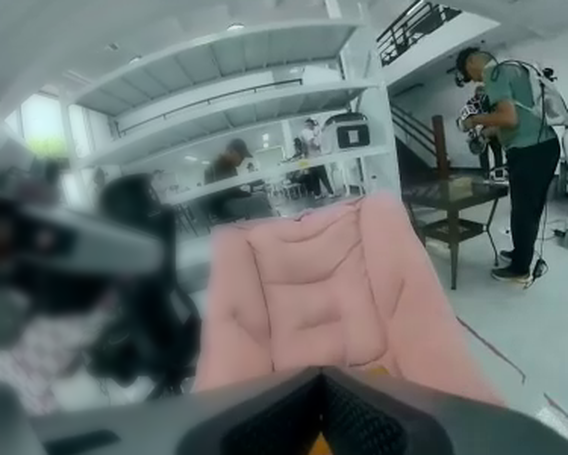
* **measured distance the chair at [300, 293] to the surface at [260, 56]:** 167.1 cm
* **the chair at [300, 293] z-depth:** 71.5 cm
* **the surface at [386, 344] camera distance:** 56.2 cm
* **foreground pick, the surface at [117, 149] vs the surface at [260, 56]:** the surface at [117, 149]
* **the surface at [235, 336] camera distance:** 59.0 cm
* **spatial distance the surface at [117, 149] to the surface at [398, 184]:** 177.7 cm
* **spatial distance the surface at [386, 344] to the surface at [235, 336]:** 43.2 cm
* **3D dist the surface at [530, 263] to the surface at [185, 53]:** 263.4 cm
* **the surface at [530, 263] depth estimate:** 103.4 cm
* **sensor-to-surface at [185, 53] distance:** 120.7 cm
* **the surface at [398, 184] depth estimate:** 138.5 cm
